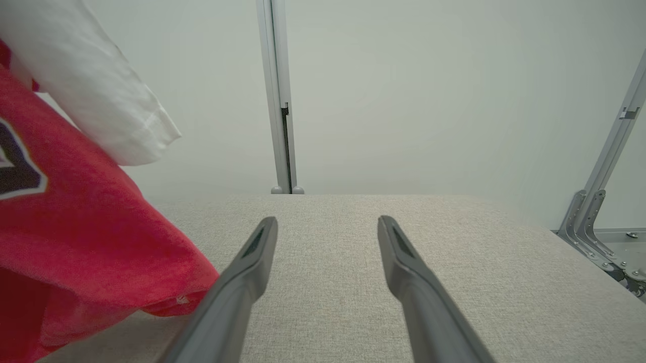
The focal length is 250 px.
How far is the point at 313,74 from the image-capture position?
0.680 meters

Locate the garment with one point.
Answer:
(76, 242)

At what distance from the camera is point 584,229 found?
845 millimetres

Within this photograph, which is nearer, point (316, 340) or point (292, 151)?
point (316, 340)

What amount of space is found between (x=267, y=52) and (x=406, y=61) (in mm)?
374

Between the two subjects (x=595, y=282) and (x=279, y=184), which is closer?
(x=595, y=282)

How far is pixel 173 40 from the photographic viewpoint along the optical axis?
65.1 cm

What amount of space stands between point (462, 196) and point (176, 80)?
798 mm

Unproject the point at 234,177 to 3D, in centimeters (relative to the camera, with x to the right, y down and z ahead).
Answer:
(-29.6, -8.1, 81.9)

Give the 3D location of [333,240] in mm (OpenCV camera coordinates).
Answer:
(13, 52, 336)

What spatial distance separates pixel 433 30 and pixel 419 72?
0.101m

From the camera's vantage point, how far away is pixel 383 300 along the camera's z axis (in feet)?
0.807

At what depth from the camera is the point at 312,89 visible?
69.7 cm

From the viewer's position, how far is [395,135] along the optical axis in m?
0.742

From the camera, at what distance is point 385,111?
2.338ft

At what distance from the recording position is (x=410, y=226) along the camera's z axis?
0.371 metres

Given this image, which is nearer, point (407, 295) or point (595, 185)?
point (407, 295)

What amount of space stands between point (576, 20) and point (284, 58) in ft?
2.491
